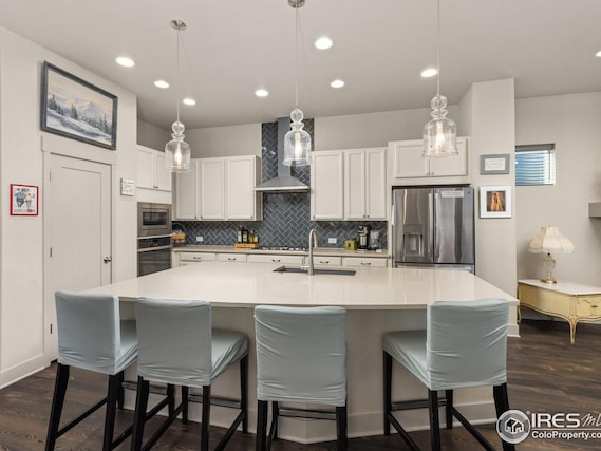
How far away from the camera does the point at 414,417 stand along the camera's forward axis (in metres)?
2.08

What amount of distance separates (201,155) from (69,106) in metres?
2.48

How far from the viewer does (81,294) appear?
1.69 meters

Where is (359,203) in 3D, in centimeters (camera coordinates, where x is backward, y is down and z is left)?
(-453, -30, -80)

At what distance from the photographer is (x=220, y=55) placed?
10.2 ft

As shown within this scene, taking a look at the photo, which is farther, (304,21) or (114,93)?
(114,93)

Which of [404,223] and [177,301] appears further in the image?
[404,223]

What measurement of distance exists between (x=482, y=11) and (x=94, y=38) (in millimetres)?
3131

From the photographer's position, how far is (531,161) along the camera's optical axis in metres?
4.41

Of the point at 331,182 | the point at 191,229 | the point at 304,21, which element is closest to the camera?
the point at 304,21

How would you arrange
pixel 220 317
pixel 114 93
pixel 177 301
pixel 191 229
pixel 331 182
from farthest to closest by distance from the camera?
pixel 191 229
pixel 331 182
pixel 114 93
pixel 220 317
pixel 177 301

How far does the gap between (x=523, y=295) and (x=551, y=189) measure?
140cm

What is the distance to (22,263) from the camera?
2.72 metres

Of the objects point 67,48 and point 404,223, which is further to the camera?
point 404,223

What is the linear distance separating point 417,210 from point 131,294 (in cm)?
313

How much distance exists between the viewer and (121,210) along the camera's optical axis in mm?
3791

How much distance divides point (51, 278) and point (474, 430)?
351cm

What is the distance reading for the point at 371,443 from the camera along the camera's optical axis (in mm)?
1963

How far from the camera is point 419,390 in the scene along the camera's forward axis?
2.07 meters

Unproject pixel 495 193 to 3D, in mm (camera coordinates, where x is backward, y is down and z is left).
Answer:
(-3866, -364, -2240)

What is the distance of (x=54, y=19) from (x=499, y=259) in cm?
487

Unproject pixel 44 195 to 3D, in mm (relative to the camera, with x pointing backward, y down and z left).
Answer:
(-2916, -270, 2340)

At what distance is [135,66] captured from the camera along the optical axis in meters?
3.25
